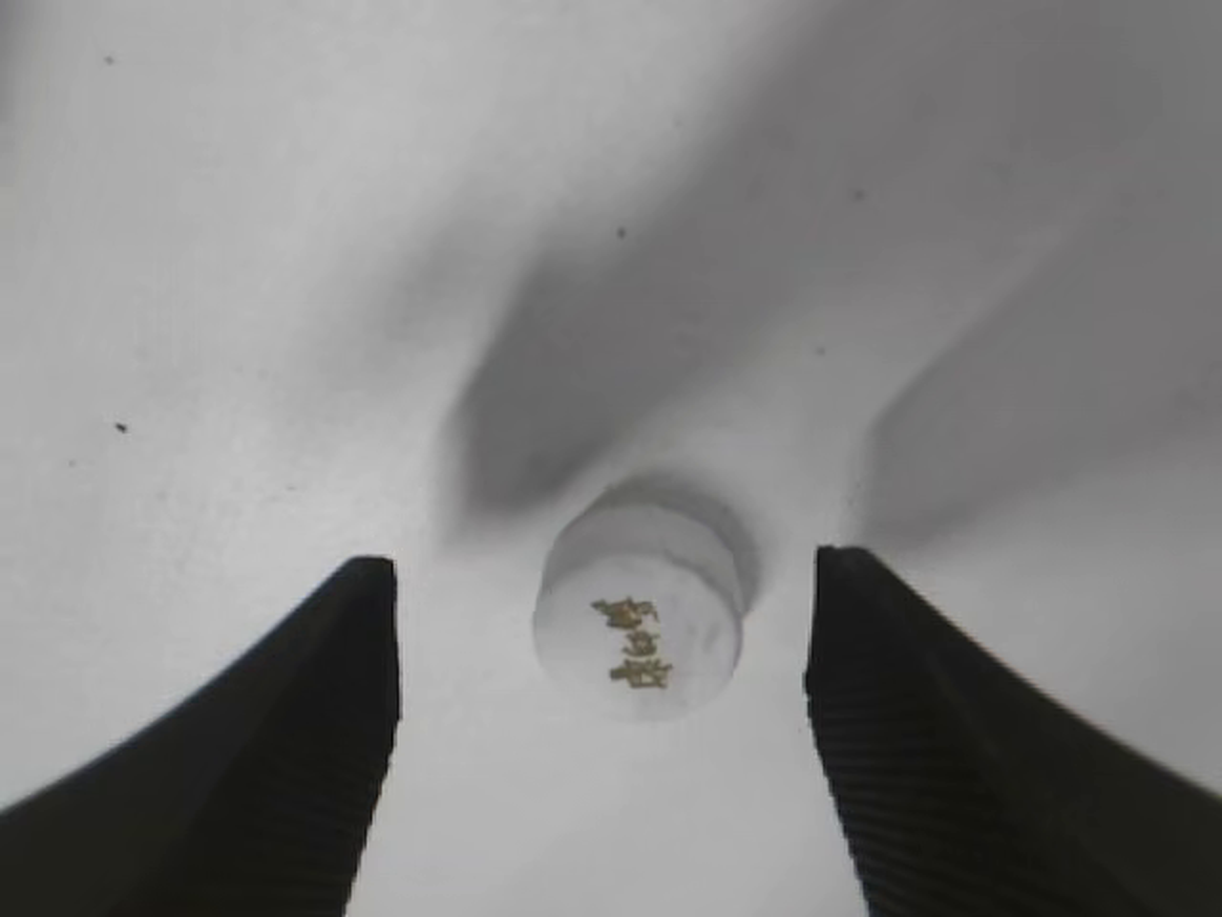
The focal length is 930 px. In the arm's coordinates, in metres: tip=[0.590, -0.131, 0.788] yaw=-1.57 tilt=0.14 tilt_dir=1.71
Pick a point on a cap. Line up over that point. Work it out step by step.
Cap: pixel (638, 625)
Going straight down, the gripper lands at: (606, 618)
Gap right in the picture: about 0.004 m
Gap up in the picture: about -0.001 m
Picture right, in the arm's axes = (cos(yaw), sin(yaw)) = (cos(-1.57), sin(-1.57)) = (0.001, -1.000)
Picture up, in the arm's axes = (-sin(yaw), cos(yaw)) = (1.000, 0.001)
Move = gap right * picture right + gap up * picture up = 0.004 * (0.001, -1.000) + (-0.001) * (1.000, 0.001) = (-0.001, -0.004) m
New position = tip + move = (0.590, -0.131) + (-0.001, -0.004) = (0.589, -0.135) m
Length of the move = sqrt((-0.001)^2 + (-0.004)^2) = 0.004 m
Lined up to begin with (within 0.02 m)? 0.004 < 0.02, so yes
